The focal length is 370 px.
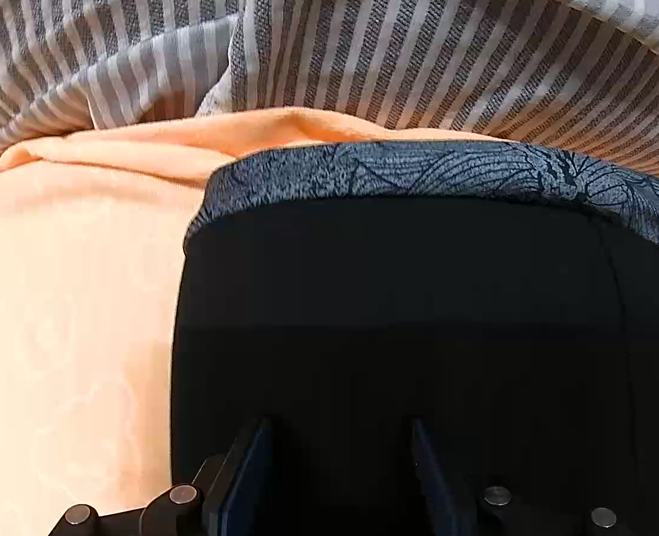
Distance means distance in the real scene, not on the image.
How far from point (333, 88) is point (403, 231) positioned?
0.113m

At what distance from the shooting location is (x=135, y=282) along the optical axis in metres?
0.176

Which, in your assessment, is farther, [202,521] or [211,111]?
[211,111]

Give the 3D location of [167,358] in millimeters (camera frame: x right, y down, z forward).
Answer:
(-80, 42, 164)

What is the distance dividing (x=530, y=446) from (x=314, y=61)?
0.676ft

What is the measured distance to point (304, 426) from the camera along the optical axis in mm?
110

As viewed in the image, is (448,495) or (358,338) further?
(358,338)

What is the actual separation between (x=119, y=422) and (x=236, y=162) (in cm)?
13.5

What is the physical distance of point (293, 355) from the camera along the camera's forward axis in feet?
0.392

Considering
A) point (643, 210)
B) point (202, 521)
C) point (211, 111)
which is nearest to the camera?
point (202, 521)

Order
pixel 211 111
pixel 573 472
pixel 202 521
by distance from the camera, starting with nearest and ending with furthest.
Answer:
pixel 202 521 → pixel 573 472 → pixel 211 111

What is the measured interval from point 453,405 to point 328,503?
0.052m

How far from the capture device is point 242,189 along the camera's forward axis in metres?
0.148

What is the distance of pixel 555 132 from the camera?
19.9cm

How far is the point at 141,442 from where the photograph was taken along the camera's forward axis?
0.475 ft

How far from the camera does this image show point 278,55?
0.544ft

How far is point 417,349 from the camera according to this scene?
117 mm

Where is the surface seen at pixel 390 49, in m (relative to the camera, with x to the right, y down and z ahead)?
(0.030, -0.117, 0.169)

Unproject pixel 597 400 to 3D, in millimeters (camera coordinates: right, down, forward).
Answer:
(101, 46, 105)

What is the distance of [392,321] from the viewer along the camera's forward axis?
122mm

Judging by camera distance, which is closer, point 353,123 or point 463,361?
point 463,361

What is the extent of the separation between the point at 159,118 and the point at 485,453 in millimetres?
230

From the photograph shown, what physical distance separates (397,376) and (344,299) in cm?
3.2
